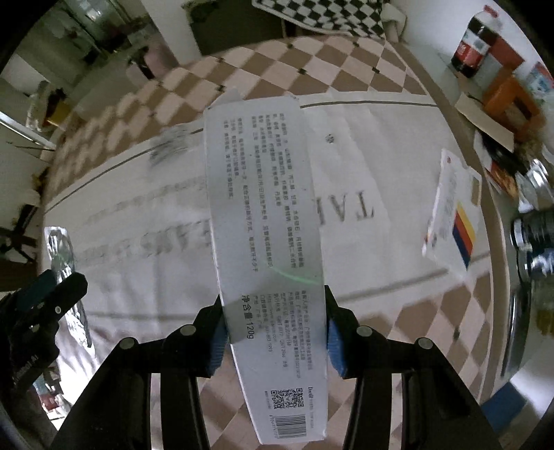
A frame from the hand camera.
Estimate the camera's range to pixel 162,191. Pixel 162,191 sits about 23.8 cm away.
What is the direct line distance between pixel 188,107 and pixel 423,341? 35.9 cm
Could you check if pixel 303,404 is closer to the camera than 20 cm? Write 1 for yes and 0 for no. 1
